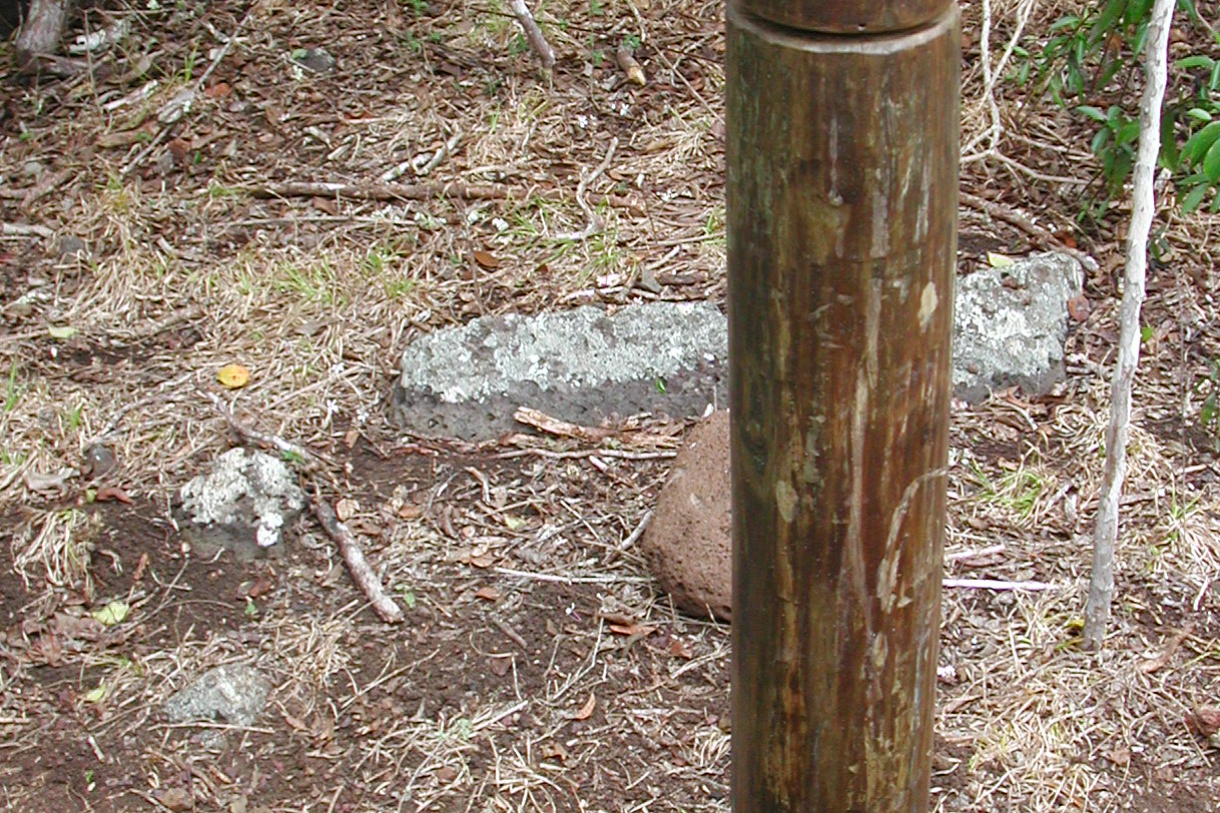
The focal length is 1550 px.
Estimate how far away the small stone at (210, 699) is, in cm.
266.4
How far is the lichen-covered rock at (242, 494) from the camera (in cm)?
299.4
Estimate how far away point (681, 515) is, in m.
2.842
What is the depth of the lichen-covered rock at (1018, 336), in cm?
332.8
